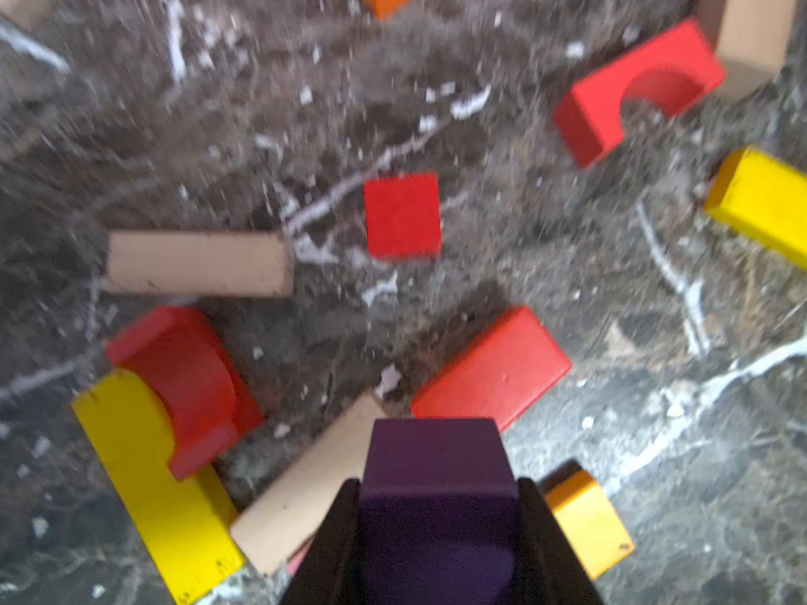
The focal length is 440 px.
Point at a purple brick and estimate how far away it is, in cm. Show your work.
Position in the image: (438, 496)
Endpoints: (361, 527), (517, 527)
Size in the image = 517 - 361 = 156 px
True size ~ 2.9 cm
Depth = focal length * true size / size in the image = 440 * 2.9 / 156 = 8.2 cm
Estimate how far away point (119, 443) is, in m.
0.18
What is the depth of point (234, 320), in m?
0.20
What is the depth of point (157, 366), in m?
0.18
